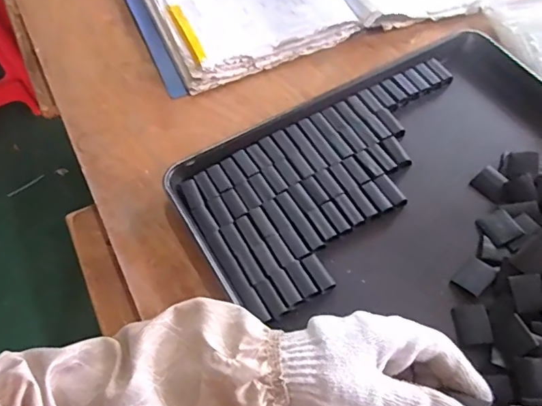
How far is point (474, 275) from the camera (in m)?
0.403
